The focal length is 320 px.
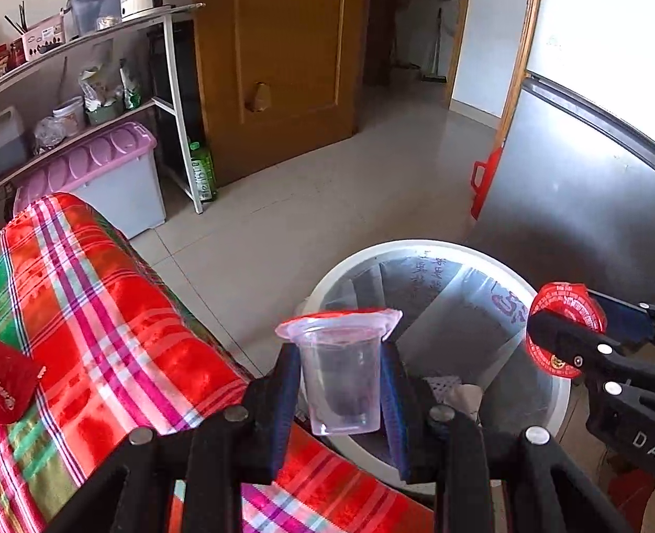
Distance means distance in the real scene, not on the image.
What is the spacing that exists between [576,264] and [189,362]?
26.94 inches

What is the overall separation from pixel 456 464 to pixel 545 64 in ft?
2.08

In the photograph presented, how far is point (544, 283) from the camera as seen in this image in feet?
1.96

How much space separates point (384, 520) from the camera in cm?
11.7

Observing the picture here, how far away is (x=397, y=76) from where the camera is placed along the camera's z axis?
2577 millimetres

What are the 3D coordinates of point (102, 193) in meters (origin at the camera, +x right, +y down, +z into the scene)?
(-0.686, -0.222, 0.791)

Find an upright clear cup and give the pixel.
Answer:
[340, 371]

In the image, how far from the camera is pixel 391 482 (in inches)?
6.49

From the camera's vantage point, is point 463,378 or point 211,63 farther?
point 211,63

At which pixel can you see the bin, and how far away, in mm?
(446, 306), 341 mm

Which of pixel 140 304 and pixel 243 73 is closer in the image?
pixel 140 304

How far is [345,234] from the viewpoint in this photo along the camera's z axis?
1056 mm

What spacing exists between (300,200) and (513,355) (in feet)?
3.24

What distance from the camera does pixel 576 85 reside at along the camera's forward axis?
36.2 cm

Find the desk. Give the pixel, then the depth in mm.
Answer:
[79,327], 177 mm

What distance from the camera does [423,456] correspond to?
63 millimetres

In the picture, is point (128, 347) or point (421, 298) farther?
point (421, 298)

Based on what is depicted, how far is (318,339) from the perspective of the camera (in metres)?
0.11

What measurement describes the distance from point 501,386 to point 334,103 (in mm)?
1380

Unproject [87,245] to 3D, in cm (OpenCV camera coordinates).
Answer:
(-22.4, -2.0, 23.9)
